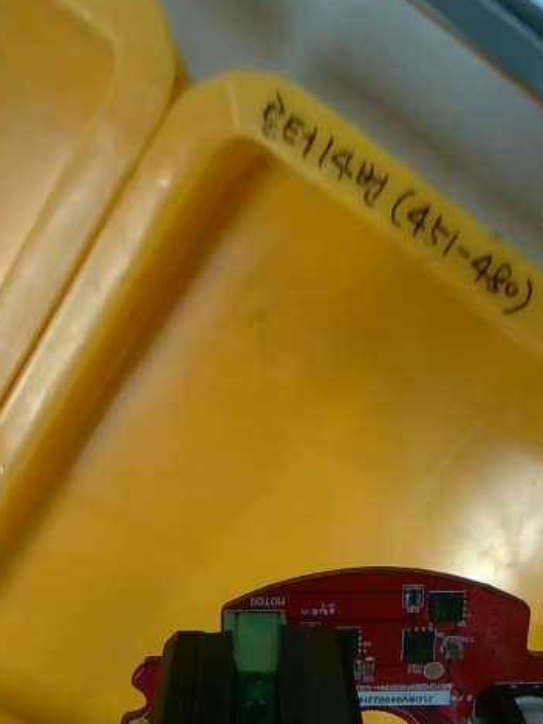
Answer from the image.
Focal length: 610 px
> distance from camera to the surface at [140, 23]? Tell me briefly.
Approximately 141 mm.
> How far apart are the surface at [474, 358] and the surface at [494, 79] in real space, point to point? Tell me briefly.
I get 99 mm.
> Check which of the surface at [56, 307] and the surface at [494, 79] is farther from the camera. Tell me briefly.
It would be the surface at [494, 79].
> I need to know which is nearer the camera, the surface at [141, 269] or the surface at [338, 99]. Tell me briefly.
The surface at [141, 269].
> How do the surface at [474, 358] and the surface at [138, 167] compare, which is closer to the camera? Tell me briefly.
The surface at [138, 167], it seems.
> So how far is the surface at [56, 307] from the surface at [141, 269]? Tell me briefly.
I'd say 26 mm.
